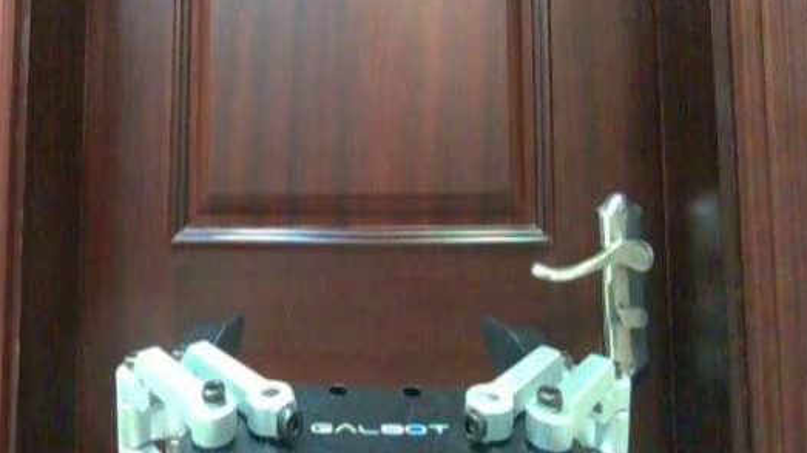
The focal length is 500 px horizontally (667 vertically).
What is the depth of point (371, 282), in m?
0.57
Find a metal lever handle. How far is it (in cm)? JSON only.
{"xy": [631, 253], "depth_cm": 49.1}
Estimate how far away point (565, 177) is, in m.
0.55
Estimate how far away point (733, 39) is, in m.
0.44
